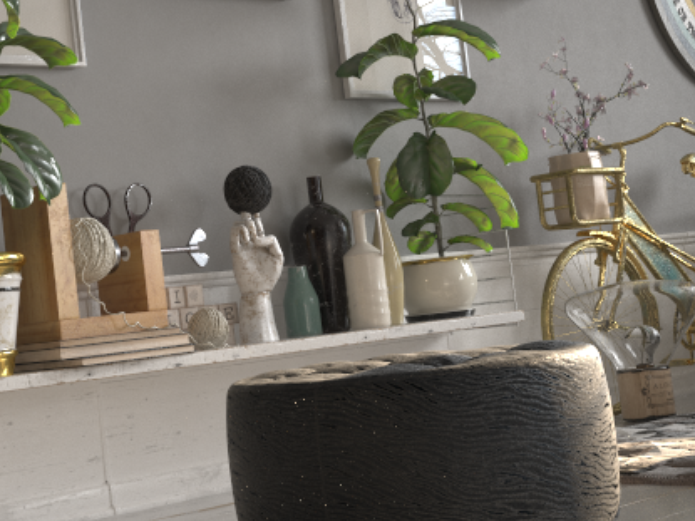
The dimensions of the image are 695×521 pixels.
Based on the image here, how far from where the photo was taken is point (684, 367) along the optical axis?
18.6ft

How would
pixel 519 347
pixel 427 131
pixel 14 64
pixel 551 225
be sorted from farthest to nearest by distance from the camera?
pixel 551 225 → pixel 427 131 → pixel 14 64 → pixel 519 347

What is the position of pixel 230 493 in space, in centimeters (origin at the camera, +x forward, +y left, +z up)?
(398, 32, -62)

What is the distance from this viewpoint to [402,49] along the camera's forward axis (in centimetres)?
447

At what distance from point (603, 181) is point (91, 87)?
6.28 ft

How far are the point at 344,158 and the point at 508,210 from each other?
0.52m

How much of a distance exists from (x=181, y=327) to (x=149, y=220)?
0.31 m

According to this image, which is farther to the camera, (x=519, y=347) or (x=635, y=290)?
(x=635, y=290)

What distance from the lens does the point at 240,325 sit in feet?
13.0

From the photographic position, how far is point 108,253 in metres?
3.52

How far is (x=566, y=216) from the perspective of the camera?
4981 millimetres

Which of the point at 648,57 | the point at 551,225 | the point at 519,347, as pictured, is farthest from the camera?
the point at 648,57

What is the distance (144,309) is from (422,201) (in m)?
1.18

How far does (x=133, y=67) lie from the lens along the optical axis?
3983 mm

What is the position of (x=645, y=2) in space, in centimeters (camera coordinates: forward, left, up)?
(578, -114, 99)

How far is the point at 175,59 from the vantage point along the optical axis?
13.4 feet

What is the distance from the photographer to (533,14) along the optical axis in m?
5.27

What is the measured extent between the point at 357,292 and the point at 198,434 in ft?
1.93

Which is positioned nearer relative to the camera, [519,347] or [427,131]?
[519,347]

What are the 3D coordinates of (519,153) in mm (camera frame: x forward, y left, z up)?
(4580, -522, 329)

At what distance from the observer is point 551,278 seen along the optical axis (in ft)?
15.9

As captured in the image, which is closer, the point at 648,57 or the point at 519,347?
the point at 519,347

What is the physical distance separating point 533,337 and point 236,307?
55.9 inches
